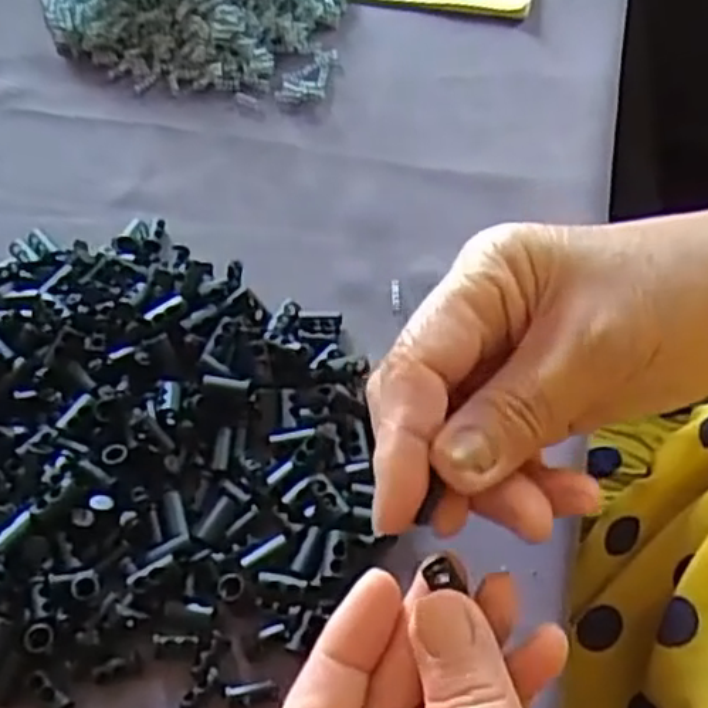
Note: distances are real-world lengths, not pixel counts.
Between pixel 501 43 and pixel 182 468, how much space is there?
28.5 centimetres

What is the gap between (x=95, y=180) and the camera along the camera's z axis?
0.45 metres

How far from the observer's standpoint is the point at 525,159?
0.43 metres

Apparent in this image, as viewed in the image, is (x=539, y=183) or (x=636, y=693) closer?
(x=636, y=693)

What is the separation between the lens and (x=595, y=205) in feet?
1.38

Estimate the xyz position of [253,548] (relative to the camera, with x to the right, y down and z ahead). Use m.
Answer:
(-0.036, 0.070, 0.334)

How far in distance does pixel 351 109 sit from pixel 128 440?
213mm

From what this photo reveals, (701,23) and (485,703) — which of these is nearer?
(485,703)

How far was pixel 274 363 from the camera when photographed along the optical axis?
372mm

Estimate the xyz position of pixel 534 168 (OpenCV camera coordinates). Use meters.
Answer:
(0.085, -0.088, 0.431)

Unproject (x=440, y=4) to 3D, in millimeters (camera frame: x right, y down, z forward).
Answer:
(48, -193, 502)

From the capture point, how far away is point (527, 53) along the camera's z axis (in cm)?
47.5

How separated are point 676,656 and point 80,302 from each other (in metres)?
0.28

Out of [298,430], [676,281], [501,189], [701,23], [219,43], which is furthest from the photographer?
[701,23]

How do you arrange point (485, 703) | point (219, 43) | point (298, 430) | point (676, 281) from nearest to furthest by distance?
point (485, 703)
point (676, 281)
point (298, 430)
point (219, 43)

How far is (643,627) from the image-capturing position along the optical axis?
1.218ft

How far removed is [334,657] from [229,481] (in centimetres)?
11.0

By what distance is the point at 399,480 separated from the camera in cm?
25.2

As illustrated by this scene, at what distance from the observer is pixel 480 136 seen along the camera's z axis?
44.7cm

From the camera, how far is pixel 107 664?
31.9 cm

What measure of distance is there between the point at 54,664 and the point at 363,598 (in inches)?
5.00

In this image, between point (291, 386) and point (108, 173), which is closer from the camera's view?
point (291, 386)

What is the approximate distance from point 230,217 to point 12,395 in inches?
5.03
